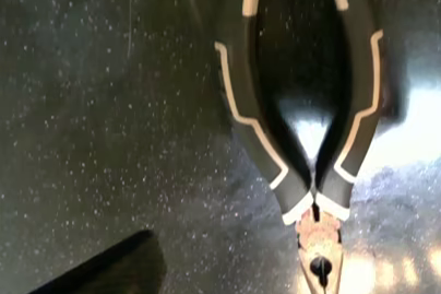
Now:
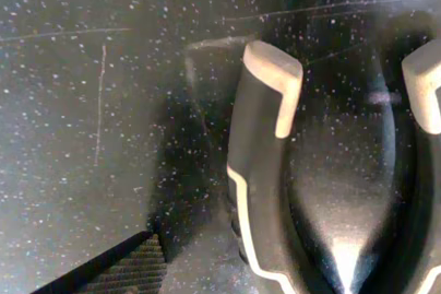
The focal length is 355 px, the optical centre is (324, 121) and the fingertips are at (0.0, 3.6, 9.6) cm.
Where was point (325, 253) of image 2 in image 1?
[292, 133]
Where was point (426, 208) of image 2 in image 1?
[349, 72]
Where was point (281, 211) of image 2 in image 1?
[254, 78]
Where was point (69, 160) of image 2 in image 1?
[110, 54]
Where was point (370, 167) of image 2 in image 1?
[315, 54]
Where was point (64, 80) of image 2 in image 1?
out of view
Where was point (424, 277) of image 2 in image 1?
[352, 119]
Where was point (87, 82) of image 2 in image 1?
out of view
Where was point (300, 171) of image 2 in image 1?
[270, 64]
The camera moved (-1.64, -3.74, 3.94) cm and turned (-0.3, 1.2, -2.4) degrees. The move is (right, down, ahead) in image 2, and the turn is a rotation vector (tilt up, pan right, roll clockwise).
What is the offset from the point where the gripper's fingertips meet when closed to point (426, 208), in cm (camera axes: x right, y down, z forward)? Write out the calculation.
Match in image 1: (349, 72)
Lens distortion: small
Corrected for the turn = (349, 72) rotated by (0.3, -1.2, 2.4) degrees = (344, 71)
Parallax in y = 71 - 208 = -137 px
Pixels from centre = 71 - 121 = -50 px
Depth = (focal length × move down - pixels from centre × move ahead) / parallax = (355 × (-3.74) - (-50) × 3.94) / (-137) = (-1327.7 - (-197)) / (-137) = -1130.7 / (-137) = 8.3 cm
Right of the camera = (x - centre x) × depth / focal length = (426 - 324) × 8.3 / 355 = 2.4 cm
Down from the camera = (y - centre y) × depth / focal length = (208 - 121) × 8.3 / 355 = 2.0 cm
Offset = (right, down, depth) - fingertips = (2.4, 2.0, 8.3) - (0.0, 3.6, 9.6) = (2.4, -1.6, -1.3) cm
If I closed now, would that point be between the fingertips? no
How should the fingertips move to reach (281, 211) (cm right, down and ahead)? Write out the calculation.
Match in image 1: (254, 78)
Lens distortion: small
Corrected for the turn = (254, 78) rotated by (0.3, -1.2, 2.4) degrees = (248, 73)
Parallax in y = 73 - 211 = -138 px
Pixels from centre = 73 - 121 = -48 px
Depth = (focal length × move down - pixels from centre × move ahead) / parallax = (355 × (-3.74) - (-48) × 3.94) / (-138) = (-1327.7 - (-189.12)) / (-138) = -1138.58 / (-138) = 8.3 cm
Right of the camera = (x - centre x) × depth / focal length = (281 - 324) × 8.3 / 355 = -1.0 cm
Down from the camera = (y - centre y) × depth / focal length = (211 - 121) × 8.3 / 355 = 2.1 cm
Offset = (right, down, depth) - fingertips = (-1.0, 2.1, 8.3) - (0.0, 3.6, 9.6) = (-1.0, -1.5, -1.3) cm
If I closed now, would that point be between the fingertips? no
